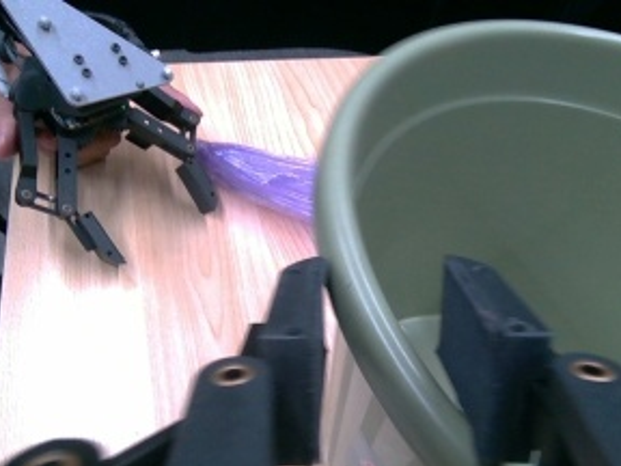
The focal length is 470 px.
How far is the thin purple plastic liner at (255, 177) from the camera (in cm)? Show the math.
True size ≈ 3.8 cm
Opposite edges: (251, 199), (261, 152)
Size in pixels = sqrt((261 - 251)^2 + (199 - 152)^2) = 48 px
Distance from the camera = focal length * true size / size in pixels = 470 * 3.8 / 48 = 37.2 cm
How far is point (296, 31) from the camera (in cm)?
125.3
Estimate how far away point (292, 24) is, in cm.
123.3
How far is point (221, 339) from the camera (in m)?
0.300
